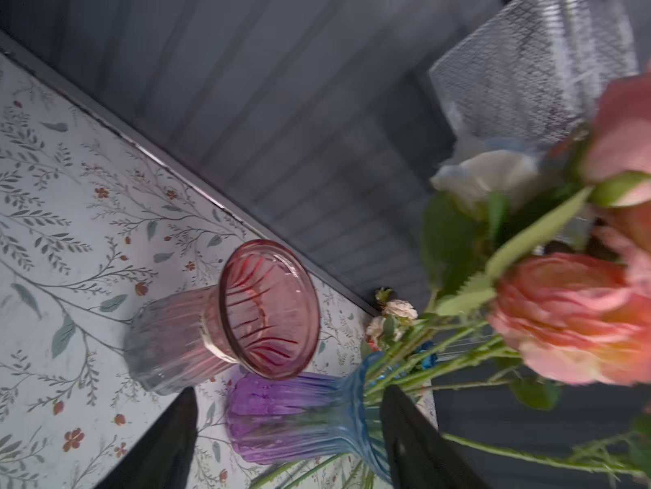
If the green stem located at [309, 472] were turned to face the pink vase located at [171, 352], would it be facing to the right or left in the photo?
Left

Sweeping across the image from its left edge, which of the green stem located at [309, 472] or the pink vase located at [171, 352] would the gripper draw level with first?
The pink vase

For the green stem located at [309, 472] and the pink vase located at [171, 352] to be equally far from the camera by moving only the green stem located at [309, 472], should the green stem located at [309, 472] go away from the camera or toward the camera?
Toward the camera

